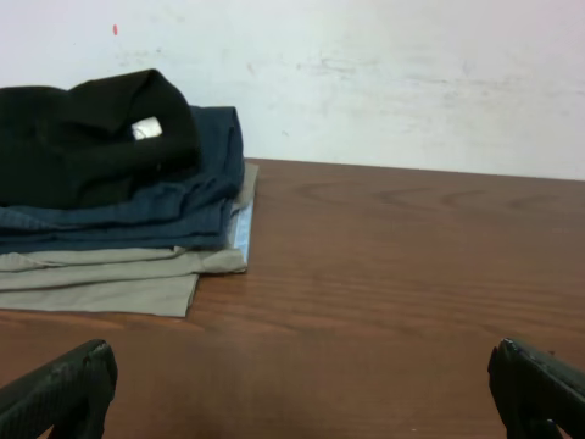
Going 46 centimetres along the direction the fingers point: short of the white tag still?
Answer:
No.
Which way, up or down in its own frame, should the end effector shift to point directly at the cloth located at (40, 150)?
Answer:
Move the gripper down.
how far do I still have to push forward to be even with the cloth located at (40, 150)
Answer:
Still 28.3 centimetres.
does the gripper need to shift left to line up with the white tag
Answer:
Yes.
